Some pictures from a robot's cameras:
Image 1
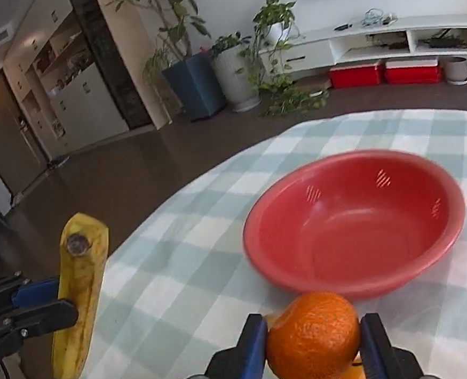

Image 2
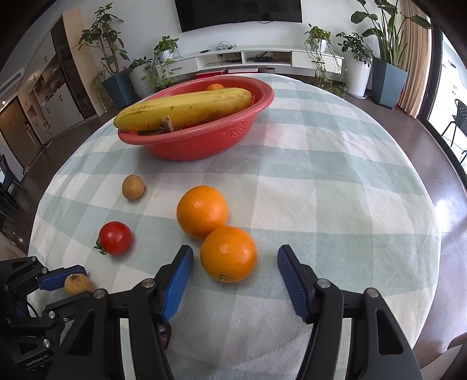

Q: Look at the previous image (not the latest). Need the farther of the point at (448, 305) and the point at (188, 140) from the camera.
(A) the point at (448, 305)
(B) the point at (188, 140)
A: B
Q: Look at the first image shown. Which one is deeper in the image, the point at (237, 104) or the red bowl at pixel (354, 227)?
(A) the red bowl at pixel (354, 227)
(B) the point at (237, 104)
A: B
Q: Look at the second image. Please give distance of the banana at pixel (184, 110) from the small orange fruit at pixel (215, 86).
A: 0.1 m
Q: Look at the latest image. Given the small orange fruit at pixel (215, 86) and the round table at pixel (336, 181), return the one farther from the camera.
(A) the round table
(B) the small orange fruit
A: B
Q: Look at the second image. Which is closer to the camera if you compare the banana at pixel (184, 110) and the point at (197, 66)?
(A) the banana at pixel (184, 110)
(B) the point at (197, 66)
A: A
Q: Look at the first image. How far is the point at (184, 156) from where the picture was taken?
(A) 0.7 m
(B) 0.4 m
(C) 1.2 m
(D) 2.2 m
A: D
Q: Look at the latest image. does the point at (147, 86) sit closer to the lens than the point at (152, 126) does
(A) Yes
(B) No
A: B
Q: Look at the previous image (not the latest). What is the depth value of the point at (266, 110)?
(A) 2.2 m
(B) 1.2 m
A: A
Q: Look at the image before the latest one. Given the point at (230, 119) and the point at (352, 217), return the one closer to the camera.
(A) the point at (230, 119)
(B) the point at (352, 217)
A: B
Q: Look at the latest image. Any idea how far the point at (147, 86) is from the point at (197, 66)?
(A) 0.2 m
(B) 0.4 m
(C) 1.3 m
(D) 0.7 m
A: D
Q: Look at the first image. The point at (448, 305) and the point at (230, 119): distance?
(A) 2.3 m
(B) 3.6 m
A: A
